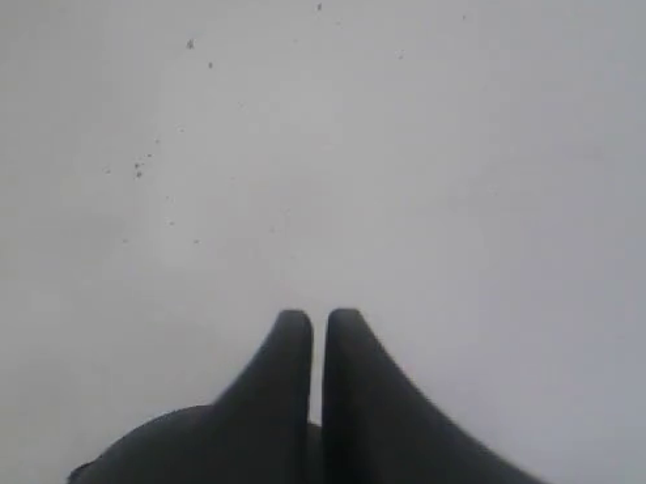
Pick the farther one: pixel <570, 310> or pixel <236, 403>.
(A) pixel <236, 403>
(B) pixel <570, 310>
(B) pixel <570, 310>
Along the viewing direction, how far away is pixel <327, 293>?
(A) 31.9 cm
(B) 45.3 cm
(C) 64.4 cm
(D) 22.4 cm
(C) 64.4 cm
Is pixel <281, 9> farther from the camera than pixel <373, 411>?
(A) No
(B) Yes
(B) Yes
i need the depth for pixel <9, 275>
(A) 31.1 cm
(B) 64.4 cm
(B) 64.4 cm
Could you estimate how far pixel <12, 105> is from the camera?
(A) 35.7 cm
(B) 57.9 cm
(B) 57.9 cm
